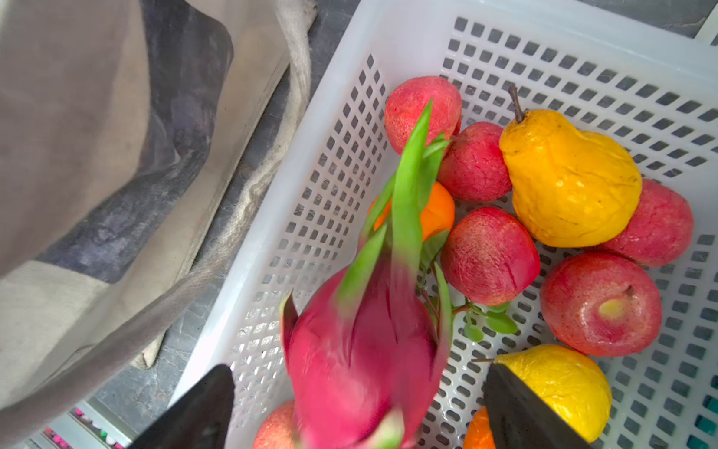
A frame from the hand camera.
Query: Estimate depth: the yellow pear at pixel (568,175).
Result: 161mm
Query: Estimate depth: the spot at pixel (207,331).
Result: 162mm
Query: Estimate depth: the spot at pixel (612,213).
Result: 159mm
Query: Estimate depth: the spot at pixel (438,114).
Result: 192mm
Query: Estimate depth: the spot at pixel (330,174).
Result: 192mm
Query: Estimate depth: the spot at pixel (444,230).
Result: 191mm
